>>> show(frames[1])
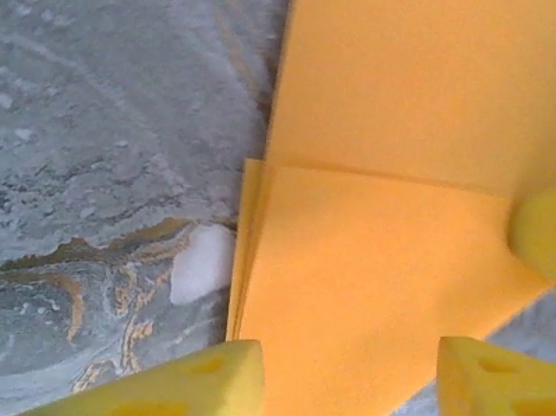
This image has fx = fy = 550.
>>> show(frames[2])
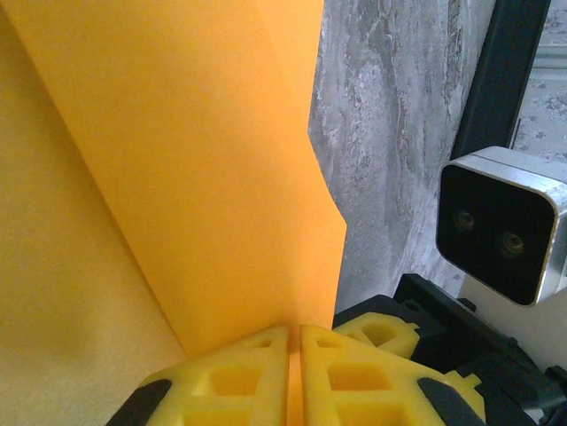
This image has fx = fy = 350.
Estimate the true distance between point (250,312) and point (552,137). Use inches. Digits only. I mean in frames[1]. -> 4
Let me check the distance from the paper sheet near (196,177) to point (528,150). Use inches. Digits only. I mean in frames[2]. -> 28
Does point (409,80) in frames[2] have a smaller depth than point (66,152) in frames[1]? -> nope
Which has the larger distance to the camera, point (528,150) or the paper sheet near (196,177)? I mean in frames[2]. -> point (528,150)
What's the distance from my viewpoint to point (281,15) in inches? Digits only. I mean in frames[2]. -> 3
